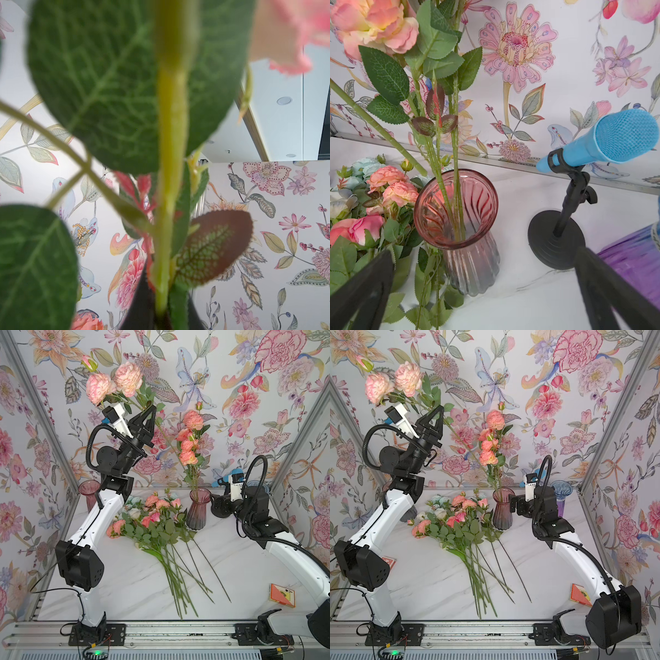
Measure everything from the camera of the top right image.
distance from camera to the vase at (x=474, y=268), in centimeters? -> 26.6 cm
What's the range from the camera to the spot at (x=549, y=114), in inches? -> 17.0 in
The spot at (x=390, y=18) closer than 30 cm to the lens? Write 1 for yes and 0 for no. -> 1
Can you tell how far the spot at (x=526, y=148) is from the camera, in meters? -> 0.518 m
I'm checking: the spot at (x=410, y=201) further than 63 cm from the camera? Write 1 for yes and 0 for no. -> 0
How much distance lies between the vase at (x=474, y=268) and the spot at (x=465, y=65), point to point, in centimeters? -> 25.3 cm
